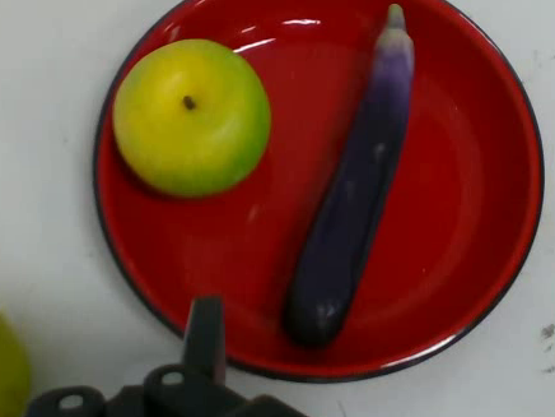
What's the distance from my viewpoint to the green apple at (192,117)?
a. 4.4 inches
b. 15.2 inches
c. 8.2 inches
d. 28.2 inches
b
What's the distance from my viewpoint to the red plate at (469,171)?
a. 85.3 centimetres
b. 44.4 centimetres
b
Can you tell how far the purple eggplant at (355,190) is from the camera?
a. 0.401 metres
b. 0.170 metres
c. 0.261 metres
a
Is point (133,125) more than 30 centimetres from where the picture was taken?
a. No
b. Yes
b
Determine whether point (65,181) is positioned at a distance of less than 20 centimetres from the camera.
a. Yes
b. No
b
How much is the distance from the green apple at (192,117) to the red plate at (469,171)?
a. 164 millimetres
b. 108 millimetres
a
